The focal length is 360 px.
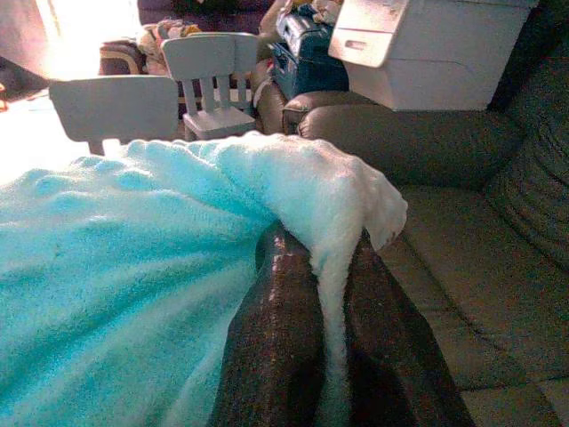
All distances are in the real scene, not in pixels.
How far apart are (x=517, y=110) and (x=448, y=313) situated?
694 millimetres

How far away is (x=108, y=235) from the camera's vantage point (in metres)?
0.095

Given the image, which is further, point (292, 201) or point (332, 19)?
point (332, 19)

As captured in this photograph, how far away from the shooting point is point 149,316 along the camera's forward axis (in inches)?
3.36

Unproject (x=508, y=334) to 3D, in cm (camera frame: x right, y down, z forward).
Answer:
(37.9, 21.0, 62.2)

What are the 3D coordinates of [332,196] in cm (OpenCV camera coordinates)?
(1.0, -0.3, 7.9)

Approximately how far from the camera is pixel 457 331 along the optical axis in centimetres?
60.4

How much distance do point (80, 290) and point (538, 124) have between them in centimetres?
111.1

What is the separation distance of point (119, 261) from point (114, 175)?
0.138 ft

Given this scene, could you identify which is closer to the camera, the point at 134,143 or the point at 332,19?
the point at 134,143

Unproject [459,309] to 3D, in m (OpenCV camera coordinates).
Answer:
(0.314, 0.179, 0.662)

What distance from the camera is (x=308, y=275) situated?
2.71 inches

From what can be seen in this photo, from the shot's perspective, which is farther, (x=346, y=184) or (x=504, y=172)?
(x=504, y=172)

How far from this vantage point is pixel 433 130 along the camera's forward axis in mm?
954

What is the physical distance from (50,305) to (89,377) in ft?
0.065

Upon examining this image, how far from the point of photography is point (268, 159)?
0.102 metres

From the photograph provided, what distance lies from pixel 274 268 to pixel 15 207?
0.295 feet

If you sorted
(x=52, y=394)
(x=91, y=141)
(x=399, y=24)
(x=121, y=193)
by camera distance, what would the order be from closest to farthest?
(x=52, y=394) → (x=121, y=193) → (x=399, y=24) → (x=91, y=141)

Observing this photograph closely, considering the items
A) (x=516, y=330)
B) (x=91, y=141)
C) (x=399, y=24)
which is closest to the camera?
(x=516, y=330)

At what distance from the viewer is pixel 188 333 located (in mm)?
86

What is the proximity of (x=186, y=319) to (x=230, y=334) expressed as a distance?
2.6 centimetres

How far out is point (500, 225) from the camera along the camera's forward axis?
0.870 meters

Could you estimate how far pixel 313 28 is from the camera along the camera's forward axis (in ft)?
4.140
